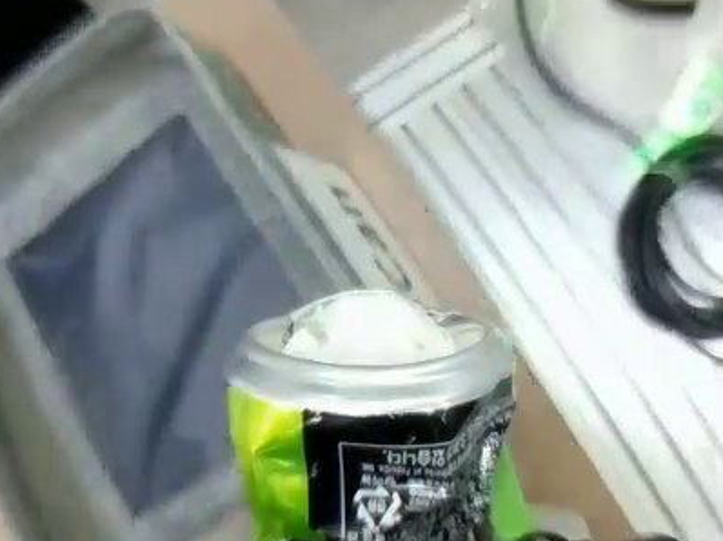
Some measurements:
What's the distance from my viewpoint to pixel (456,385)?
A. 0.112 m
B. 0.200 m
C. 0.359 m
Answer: A
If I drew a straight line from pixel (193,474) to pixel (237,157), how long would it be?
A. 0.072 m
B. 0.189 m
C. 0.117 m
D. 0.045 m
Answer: B
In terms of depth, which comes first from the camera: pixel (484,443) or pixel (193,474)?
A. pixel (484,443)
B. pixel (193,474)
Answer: A
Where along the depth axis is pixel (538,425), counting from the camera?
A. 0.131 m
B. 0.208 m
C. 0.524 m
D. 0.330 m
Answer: D
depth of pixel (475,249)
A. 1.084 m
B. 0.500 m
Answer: B
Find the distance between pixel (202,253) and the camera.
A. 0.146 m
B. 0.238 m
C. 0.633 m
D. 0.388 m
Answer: D
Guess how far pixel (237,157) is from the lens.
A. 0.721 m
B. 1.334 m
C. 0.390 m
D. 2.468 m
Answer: C
